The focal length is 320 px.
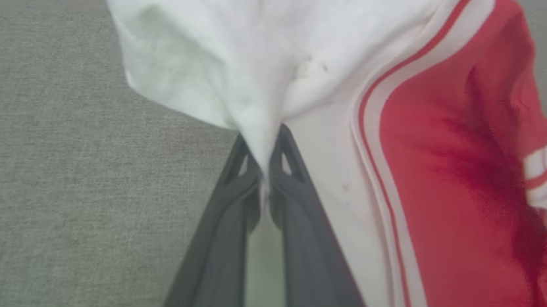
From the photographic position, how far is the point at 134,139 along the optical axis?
17.7 cm

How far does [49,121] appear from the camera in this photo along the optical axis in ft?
0.578

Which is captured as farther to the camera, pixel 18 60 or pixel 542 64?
pixel 542 64

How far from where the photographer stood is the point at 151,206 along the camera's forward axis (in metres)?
0.162

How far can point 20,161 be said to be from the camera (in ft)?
0.541

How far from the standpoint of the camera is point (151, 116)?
18.4 cm

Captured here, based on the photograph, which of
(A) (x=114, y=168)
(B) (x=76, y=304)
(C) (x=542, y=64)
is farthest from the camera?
(C) (x=542, y=64)

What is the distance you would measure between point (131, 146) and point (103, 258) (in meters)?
0.057

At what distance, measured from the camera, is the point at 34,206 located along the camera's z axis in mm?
156

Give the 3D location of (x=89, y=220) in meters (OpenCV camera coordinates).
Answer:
(-0.088, 0.032, 0.156)

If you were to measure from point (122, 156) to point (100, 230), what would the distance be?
0.039 metres

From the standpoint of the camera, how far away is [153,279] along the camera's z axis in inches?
5.90

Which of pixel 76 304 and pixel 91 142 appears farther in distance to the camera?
pixel 91 142

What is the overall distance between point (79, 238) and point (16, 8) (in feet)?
0.611

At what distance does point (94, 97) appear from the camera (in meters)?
0.186

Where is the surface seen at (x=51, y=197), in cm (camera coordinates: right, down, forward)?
(-10.9, 2.2, 15.9)

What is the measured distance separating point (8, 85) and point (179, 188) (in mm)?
126

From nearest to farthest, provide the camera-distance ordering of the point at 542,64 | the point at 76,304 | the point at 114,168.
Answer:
the point at 76,304, the point at 114,168, the point at 542,64

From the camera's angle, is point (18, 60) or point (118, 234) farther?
point (18, 60)

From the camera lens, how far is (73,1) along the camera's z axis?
0.740ft

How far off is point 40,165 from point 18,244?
3.9 centimetres

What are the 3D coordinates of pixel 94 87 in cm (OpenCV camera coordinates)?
(-10.8, -4.0, 18.9)

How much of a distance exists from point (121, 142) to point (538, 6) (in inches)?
16.18
